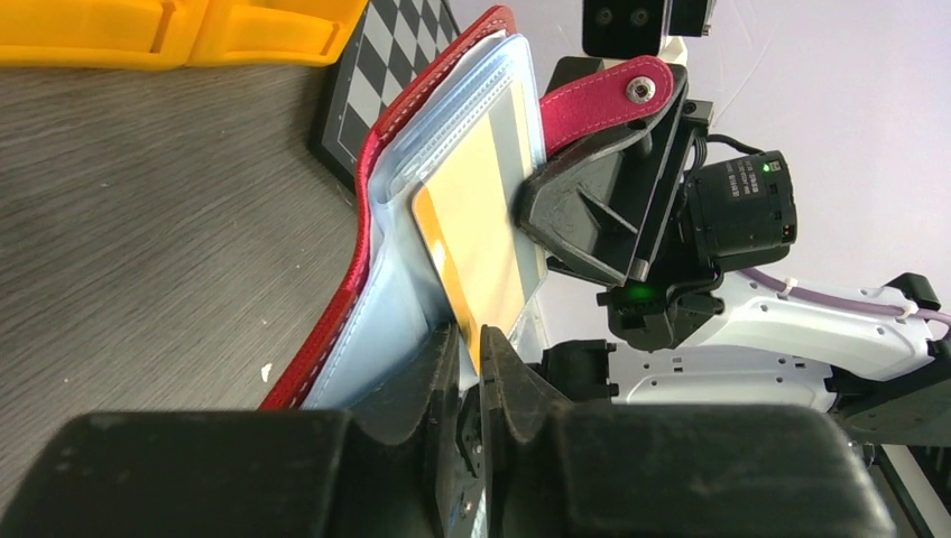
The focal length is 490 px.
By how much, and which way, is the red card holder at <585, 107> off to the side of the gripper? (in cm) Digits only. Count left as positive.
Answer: -4.4
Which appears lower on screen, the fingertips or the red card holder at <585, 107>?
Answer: the fingertips
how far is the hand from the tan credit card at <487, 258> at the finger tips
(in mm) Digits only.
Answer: 23
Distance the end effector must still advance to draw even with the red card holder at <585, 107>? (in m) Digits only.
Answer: 0.076
